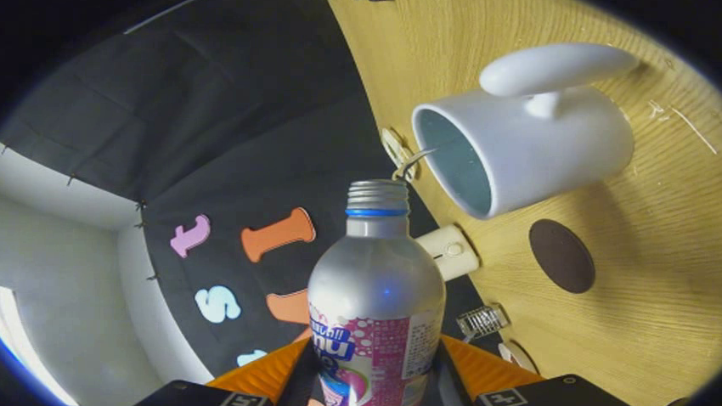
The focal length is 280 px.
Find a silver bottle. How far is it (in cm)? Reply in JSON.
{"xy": [375, 279], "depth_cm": 9.9}
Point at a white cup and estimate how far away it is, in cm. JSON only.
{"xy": [530, 135], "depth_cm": 8.2}
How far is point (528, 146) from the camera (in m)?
0.084
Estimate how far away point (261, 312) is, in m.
0.798
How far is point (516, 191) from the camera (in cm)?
9.4
